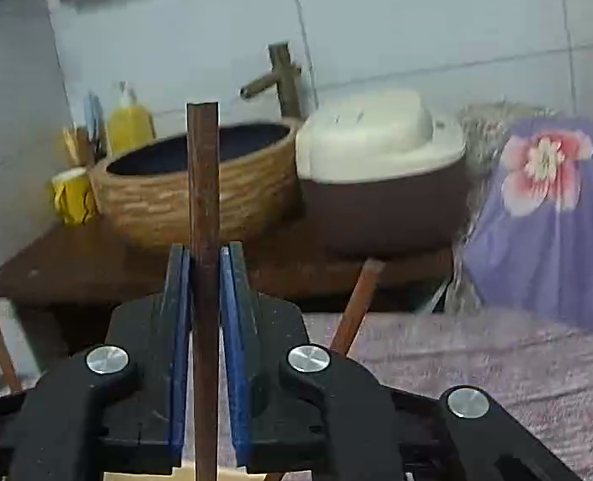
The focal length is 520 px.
Estimate the camera's range to the surface at column 520, row 267. I need it in metres. Just the number. 0.64
Estimate the distance between the camera and the surface at column 74, row 3. I need it in metres. Just the number. 1.03
need distance the surface at column 527, row 78 to the surface at column 8, row 79
I need it in metres. Just the number. 1.11
Looking at this photo, is the surface at column 527, row 78 or the surface at column 261, row 479 farther from where the picture was taken? surface at column 527, row 78
How far is the surface at column 25, row 15 from where the picture was taken (metres)? Just the number. 0.95
How far is the surface at column 25, row 15 from the surface at column 430, row 256 (metres)? Just the number. 0.96
i need the depth for the surface at column 8, row 79
I need it in metres. Just the number. 0.90
